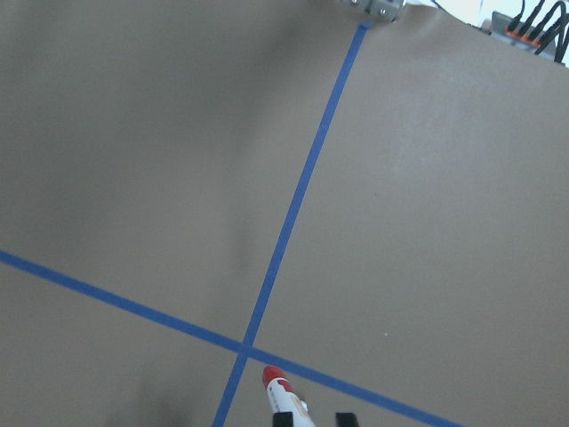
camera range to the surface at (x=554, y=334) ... 416 mm
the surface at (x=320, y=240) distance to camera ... 413 mm
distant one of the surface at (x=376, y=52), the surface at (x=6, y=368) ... the surface at (x=376, y=52)
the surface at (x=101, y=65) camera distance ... 423 mm
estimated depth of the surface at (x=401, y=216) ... 422 mm
